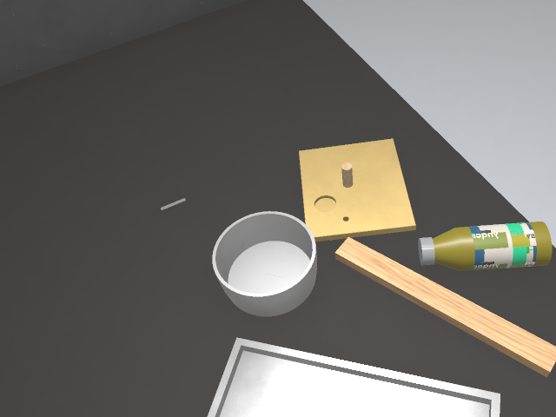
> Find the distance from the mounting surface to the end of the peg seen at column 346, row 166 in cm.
around 3.2cm
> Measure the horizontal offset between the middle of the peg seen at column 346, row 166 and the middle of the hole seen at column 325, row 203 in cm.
around 4.3cm
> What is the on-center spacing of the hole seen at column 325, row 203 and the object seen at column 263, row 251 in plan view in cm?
around 11.9cm
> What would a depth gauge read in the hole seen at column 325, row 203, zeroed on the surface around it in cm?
around 0.5cm
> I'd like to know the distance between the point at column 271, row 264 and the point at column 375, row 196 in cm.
around 15.7cm
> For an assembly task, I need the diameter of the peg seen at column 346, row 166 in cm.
around 1.3cm
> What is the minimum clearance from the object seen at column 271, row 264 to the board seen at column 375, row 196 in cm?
around 0.8cm
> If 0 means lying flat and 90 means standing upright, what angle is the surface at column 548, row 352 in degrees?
around 0°
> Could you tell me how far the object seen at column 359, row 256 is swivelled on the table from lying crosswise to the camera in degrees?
around 40°
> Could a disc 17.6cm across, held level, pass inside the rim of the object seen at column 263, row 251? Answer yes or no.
no
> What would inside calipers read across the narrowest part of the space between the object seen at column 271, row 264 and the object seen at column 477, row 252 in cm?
around 11.3cm
